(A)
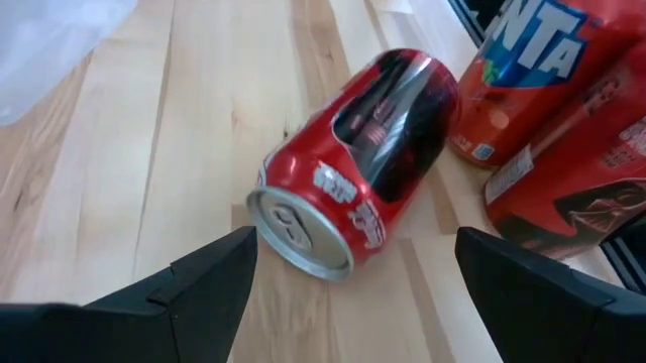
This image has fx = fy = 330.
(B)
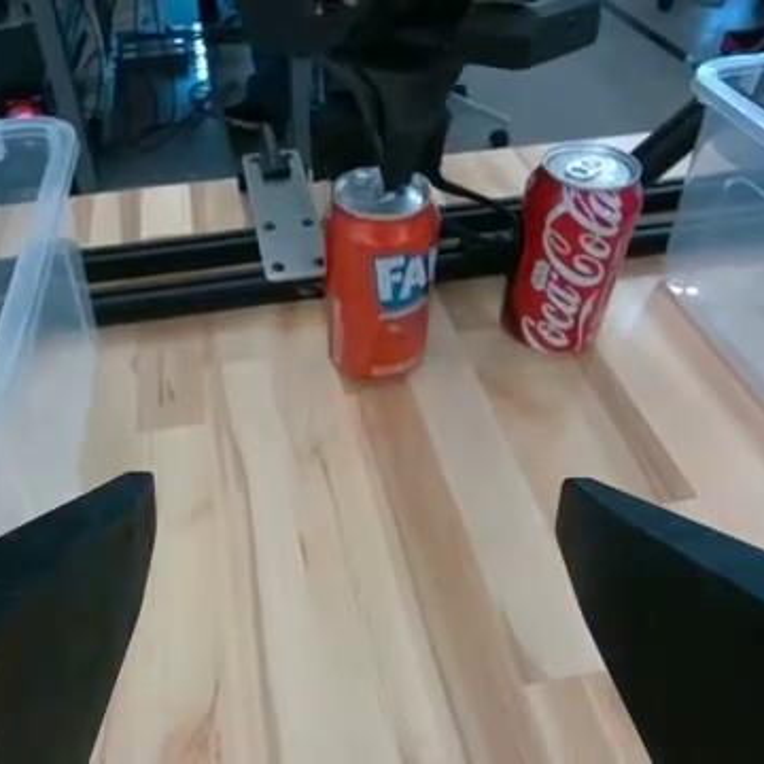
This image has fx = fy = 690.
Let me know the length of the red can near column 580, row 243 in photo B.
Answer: 12.9 centimetres
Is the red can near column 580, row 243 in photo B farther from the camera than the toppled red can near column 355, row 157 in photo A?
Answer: yes
